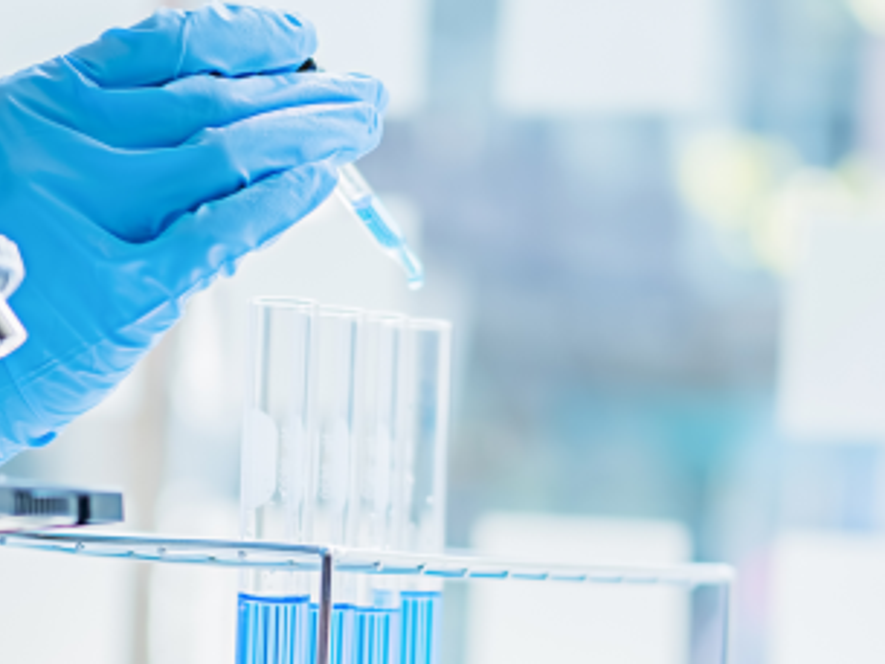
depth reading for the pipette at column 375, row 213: 73.4 centimeters
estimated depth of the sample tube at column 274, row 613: 71.8 centimeters
